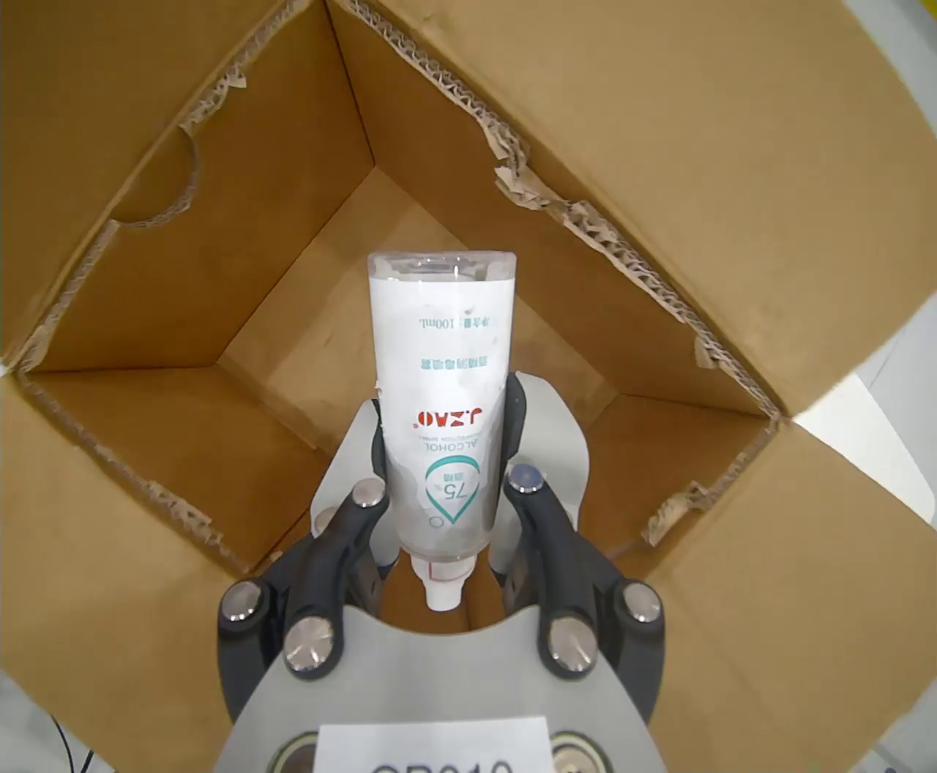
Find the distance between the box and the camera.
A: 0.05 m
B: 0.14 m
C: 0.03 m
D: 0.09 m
B
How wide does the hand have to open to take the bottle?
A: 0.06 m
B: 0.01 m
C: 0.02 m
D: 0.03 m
D
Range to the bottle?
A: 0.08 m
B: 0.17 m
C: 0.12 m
A
